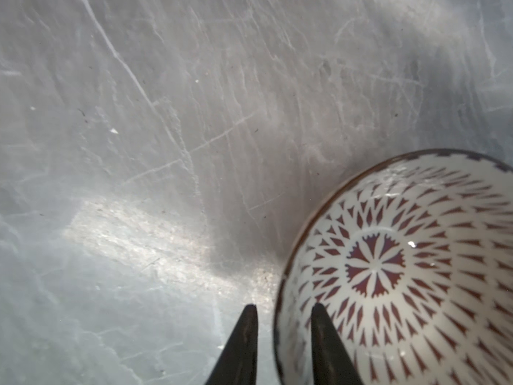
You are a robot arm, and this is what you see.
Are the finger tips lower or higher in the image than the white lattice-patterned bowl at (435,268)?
lower
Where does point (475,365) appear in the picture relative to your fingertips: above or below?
below
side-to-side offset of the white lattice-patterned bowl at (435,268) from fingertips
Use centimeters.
7.4 cm to the right
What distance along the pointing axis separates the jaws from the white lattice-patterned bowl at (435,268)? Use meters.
0.028 m
